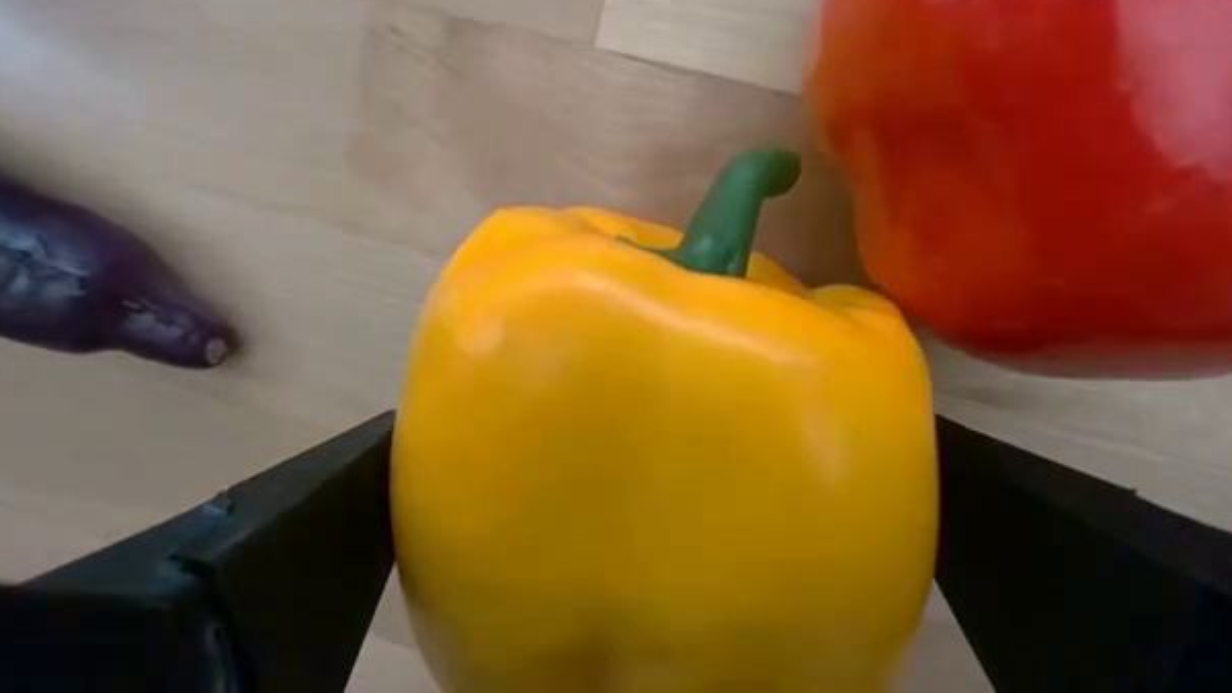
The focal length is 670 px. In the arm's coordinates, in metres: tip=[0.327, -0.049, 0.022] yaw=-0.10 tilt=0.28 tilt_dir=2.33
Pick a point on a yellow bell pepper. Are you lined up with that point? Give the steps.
Yellow bell pepper: at (654, 466)
Going straight down, the gripper lands at: (666, 441)
Offset right in the picture ~ 0.003 m
Offset up in the picture ~ 0.010 m (measured in the arm's xy plane; from this camera angle, the point appears below the landing spot)
Picture right, in the arm's axes = (cos(yaw), sin(yaw)) = (cos(-0.10), sin(-0.10)) = (0.995, -0.100)
Picture up, in the arm's axes = (-sin(yaw), cos(yaw)) = (0.100, 0.995)
Move = offset right * picture right + offset up * picture up = 0.003 * (0.995, -0.100) + 0.010 * (0.100, 0.995) = (0.004, 0.010) m
Target = tip + move = (0.327, -0.049) + (0.004, 0.010) = (0.331, -0.039) m
Length of the move = sqrt(0.004**2 + 0.010**2) = 0.011 m
Lined up (within 0.02 m)? 0.011 < 0.02, so yes
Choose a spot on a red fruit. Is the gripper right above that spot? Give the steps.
Red fruit: at (1034, 140)
Going straight down, the gripper lands at: (666, 441)
Offset right in the picture ~ 0.042 m
Offset up in the picture ~ 0.045 m
Picture right, in the arm's axes = (cos(yaw), sin(yaw)) = (cos(-0.10), sin(-0.10)) = (0.995, -0.100)
Picture up, in the arm's axes = (-sin(yaw), cos(yaw)) = (0.100, 0.995)
Move = offset right * picture right + offset up * picture up = 0.042 * (0.995, -0.100) + 0.045 * (0.100, 0.995) = (0.046, 0.041) m
Target = tip + move = (0.327, -0.049) + (0.046, 0.041) = (0.373, -0.008) m
Length of the move = sqrt(0.046**2 + 0.041**2) = 0.062 m
Lined up (within 0.02 m)? 0.062 >= 0.02, so no
